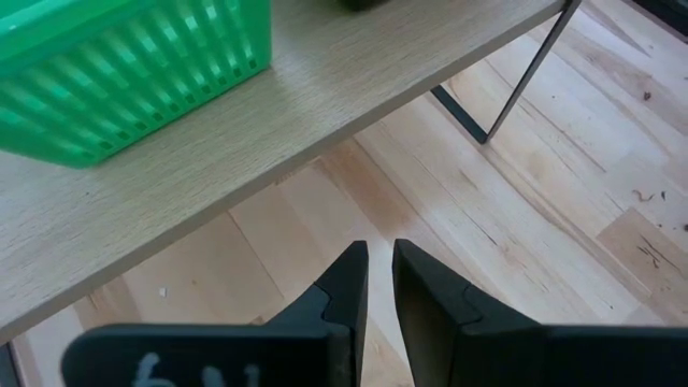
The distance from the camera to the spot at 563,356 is 3.5 centimeters.
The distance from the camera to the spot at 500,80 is 34.3 centimeters.
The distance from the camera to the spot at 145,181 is 14.0 centimeters.
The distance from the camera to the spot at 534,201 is 29.6 centimeters.
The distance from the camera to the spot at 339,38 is 16.6 centimeters.
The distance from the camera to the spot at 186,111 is 14.4 centimeters.
